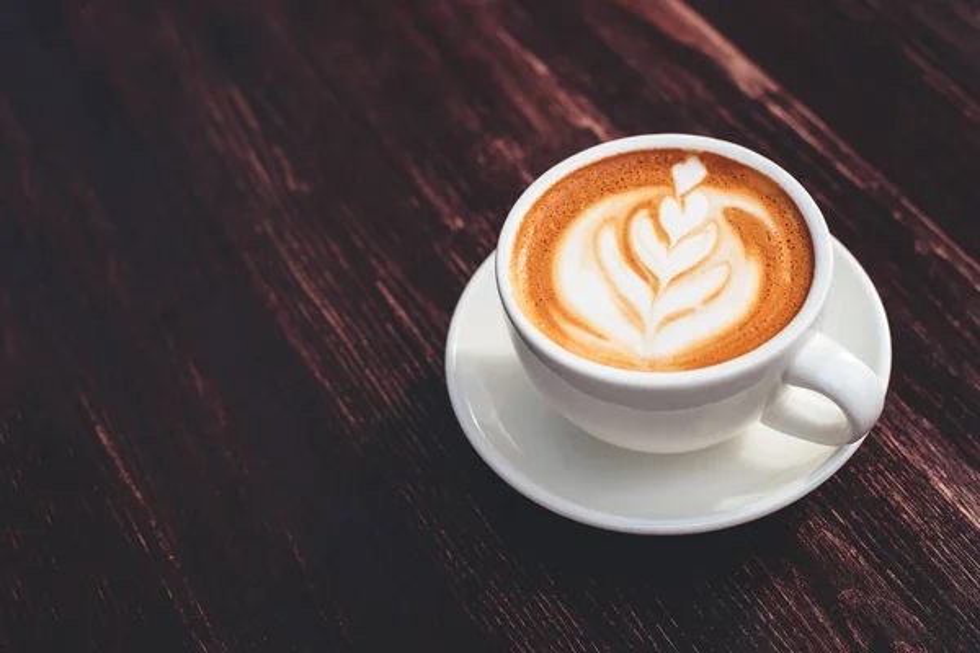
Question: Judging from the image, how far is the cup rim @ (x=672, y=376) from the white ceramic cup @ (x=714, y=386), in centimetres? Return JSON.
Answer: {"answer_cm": 1.3}

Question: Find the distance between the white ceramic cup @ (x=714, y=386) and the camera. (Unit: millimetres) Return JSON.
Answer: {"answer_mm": 469}

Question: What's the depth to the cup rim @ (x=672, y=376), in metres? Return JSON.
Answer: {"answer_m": 0.470}

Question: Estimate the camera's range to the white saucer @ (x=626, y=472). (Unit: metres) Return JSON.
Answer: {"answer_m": 0.514}

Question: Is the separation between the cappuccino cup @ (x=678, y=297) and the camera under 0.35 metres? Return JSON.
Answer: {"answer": false}

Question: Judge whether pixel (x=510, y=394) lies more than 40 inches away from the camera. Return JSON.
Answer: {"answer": false}

